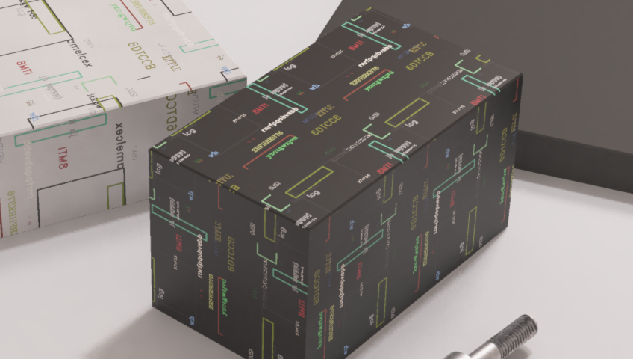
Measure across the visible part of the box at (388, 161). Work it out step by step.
Real span ≈ 17.9 cm
Endpoints: (158, 310), (523, 75)
Span in pixels = √((523 - 158)² + (310 - 75)²) = 434 px
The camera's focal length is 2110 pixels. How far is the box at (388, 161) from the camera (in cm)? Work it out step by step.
Distance = focal length × real span / span in pixels = 2110 × 17.9 / 434 = 87.0 cm
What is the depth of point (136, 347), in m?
0.85
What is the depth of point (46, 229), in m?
0.91
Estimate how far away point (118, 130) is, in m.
0.90
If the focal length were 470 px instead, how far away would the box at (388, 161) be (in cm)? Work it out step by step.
Distance = focal length × real span / span in pixels = 470 × 17.9 / 434 = 19.4 cm
